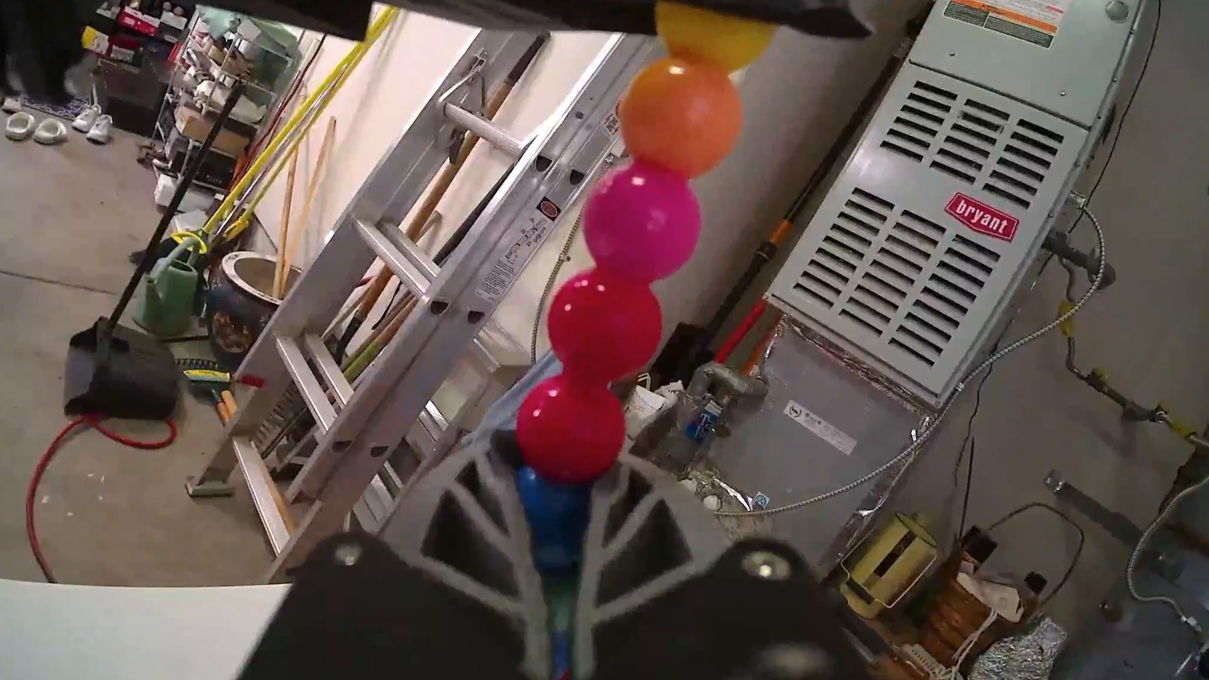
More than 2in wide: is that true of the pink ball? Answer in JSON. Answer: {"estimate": false}
